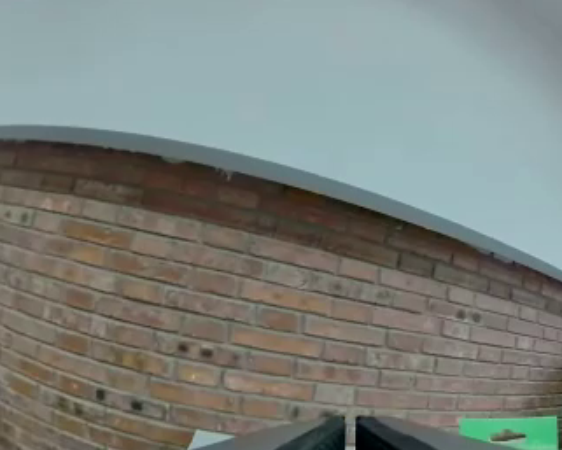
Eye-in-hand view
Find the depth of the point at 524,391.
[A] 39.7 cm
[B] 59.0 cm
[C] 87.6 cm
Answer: B
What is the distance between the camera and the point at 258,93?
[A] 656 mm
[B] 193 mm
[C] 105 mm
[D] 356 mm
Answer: A
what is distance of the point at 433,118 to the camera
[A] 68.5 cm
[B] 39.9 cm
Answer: A
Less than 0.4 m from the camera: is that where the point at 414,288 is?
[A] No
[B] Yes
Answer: A
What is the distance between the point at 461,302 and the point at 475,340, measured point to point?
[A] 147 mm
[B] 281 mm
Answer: A
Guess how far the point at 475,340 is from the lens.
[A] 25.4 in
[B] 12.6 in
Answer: A
